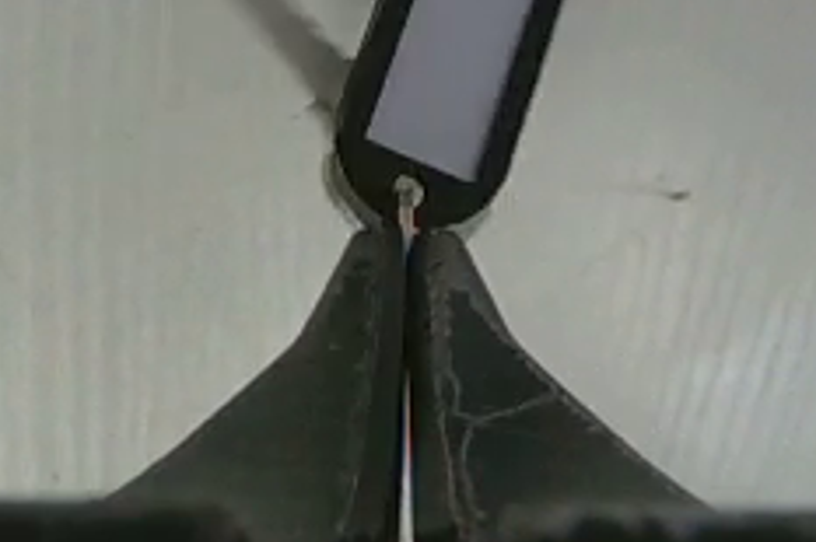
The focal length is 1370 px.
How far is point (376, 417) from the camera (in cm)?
9.2
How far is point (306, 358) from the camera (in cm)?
10.5
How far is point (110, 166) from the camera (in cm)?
18.4
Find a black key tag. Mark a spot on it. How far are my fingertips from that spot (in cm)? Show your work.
Where the fingertips would meet: at (410, 257), depth ~ 14.9 cm
Black key tag: at (446, 64), depth ~ 15.7 cm
Ahead = object depth - fingertip depth = 15.7 - 14.9 = 0.8 cm
Right of the fingertips ~ 0.4 cm
Down from the fingertips ~ -2.1 cm
Distance = sqrt(ahead**2 + right**2 + down**2) = sqrt(0.8**2 + 0.4**2 + (-2.1)**2) = 2.3 cm
